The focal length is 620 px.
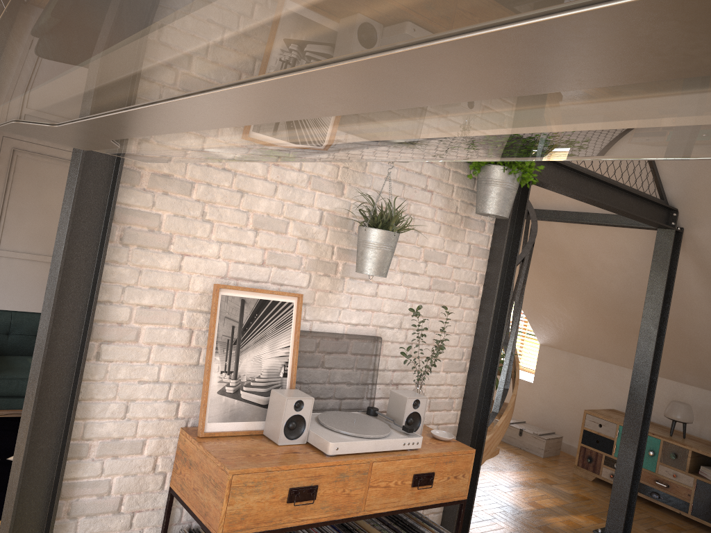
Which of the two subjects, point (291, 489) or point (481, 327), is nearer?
point (291, 489)

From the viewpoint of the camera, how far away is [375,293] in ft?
9.77

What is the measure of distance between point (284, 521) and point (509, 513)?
3089 millimetres

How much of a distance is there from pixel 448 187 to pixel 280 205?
1.01m

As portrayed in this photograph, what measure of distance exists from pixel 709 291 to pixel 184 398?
14.1 feet

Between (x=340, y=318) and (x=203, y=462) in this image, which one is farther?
(x=340, y=318)

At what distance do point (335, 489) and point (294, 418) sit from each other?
31cm

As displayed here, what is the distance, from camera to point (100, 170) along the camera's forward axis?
6.93ft

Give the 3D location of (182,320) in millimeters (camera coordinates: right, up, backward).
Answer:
(-671, -311, -2392)

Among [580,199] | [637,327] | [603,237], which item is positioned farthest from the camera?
[637,327]

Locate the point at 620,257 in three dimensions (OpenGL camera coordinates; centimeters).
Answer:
(229, -14, -532)

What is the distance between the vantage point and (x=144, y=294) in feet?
7.51

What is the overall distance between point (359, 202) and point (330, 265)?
323 mm

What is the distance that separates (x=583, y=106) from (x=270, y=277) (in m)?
2.44

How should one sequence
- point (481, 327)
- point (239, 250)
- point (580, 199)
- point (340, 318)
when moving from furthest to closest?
point (580, 199)
point (481, 327)
point (340, 318)
point (239, 250)

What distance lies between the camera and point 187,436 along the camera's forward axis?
234cm

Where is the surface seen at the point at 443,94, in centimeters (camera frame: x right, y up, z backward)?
(3, 6, -24)

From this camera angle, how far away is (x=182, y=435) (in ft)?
7.78

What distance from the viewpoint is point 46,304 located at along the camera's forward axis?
6.82ft

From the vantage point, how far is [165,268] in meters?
2.33

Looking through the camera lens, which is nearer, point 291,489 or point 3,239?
point 291,489

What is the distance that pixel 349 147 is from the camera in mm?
407

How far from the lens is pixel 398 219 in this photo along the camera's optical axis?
2666 mm
